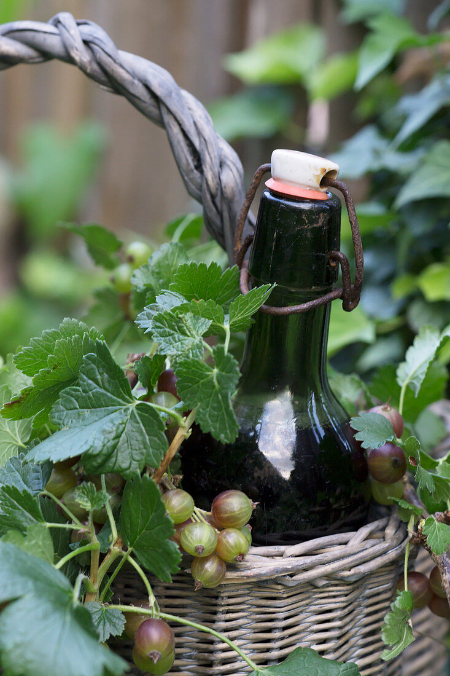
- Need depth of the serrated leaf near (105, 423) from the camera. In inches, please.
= 13.8
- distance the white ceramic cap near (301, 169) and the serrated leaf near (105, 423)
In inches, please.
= 5.1
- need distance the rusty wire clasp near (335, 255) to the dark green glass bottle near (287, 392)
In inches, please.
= 2.5
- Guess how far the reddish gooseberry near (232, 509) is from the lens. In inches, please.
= 14.3
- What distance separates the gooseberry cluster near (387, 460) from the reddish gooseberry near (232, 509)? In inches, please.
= 3.2
